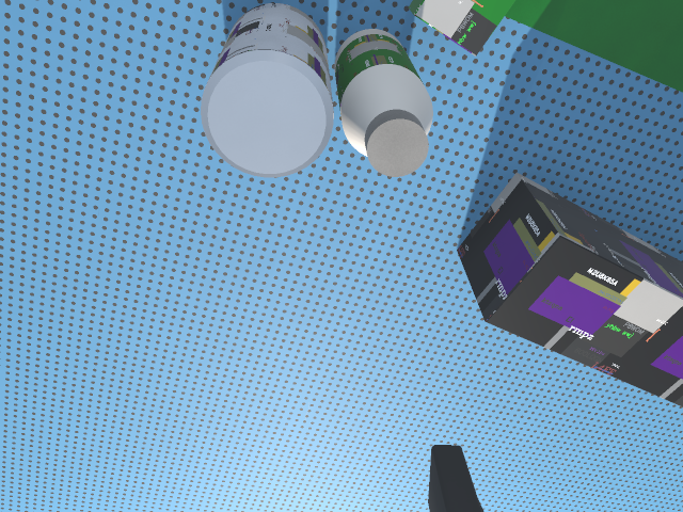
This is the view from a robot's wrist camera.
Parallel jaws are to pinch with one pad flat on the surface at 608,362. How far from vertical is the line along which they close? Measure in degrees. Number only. 0
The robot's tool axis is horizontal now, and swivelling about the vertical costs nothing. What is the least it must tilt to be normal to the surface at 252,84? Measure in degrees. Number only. 90
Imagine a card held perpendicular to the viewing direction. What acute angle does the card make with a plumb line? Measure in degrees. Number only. 56
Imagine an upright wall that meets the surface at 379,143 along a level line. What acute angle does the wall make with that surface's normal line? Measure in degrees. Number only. 0
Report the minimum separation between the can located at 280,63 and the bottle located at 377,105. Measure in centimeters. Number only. 0.6
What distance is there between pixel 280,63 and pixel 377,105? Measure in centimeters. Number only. 5.2
